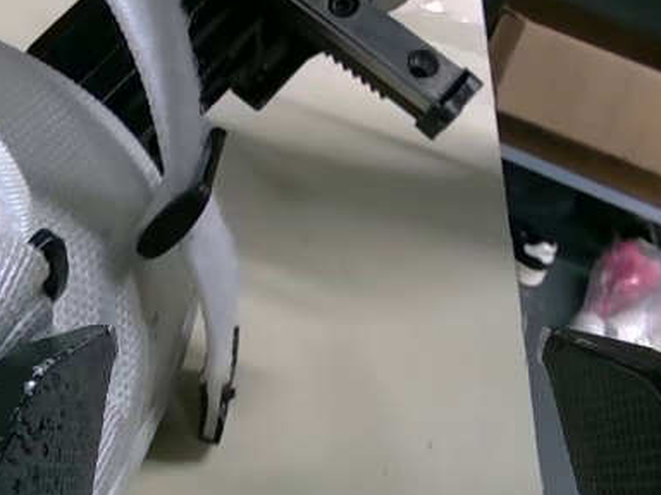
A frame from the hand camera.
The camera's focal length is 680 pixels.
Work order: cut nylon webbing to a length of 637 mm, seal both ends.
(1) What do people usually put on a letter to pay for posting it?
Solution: A postage stamp
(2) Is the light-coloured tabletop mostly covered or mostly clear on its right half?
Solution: Mostly clear
(3) I'd like the distance from the camera to the white strap near column 202, row 272. (in cm)
Solution: 11.6 centimetres
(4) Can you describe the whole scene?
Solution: A pale tabletop holds a white woven item with a loose strap, next to a black and grey mechanical part. Dark gripper fingers show at the lower left and lower right. Beyond the table's edge there is a brown cardboard box and a clear plastic bag with something pink in it.
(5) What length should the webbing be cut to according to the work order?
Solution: The webbing should be cut to 637 mm.
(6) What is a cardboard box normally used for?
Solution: It is normally used for storing or shipping things.
